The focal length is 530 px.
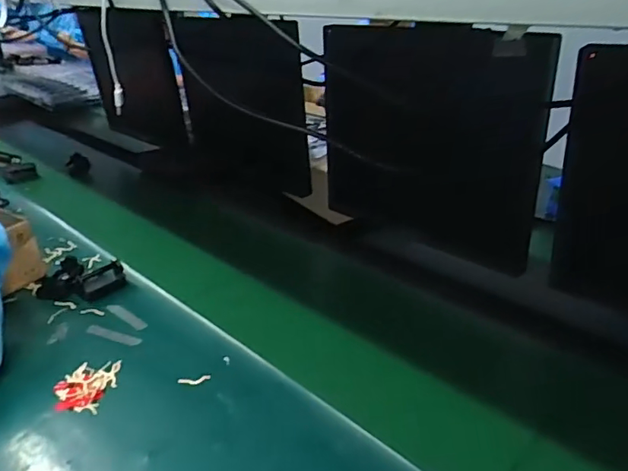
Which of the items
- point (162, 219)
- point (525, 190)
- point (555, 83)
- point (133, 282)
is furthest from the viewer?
point (162, 219)

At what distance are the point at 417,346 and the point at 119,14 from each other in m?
1.024

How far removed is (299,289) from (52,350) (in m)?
0.548

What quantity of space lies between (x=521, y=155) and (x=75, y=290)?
2.260 ft

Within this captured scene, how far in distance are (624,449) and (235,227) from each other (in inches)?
35.56

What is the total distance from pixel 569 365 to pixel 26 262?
85.0 centimetres

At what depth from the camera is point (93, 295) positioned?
81.6cm

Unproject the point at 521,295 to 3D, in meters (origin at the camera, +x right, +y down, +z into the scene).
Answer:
(0.312, 0.091, 0.795)

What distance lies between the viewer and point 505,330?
0.852 metres

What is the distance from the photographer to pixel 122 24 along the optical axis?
4.123 feet

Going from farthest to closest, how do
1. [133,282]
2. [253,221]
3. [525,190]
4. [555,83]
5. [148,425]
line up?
[253,221] > [133,282] > [525,190] > [555,83] > [148,425]

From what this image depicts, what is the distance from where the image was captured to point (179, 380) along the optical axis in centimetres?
63.9

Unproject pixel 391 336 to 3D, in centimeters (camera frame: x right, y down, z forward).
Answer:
(15.2, 20.0, 104.0)

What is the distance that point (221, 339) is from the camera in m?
0.698

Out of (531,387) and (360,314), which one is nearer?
(531,387)

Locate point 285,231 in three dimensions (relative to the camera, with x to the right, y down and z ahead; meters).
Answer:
(-0.064, -0.009, 1.178)

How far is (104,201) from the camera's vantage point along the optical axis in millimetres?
1279

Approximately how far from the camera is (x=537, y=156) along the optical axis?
0.692m

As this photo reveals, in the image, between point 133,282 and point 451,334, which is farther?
point 451,334

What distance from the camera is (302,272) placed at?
1135 mm

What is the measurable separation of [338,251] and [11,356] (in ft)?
1.895

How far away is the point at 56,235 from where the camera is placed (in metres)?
0.983

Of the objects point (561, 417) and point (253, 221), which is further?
point (253, 221)
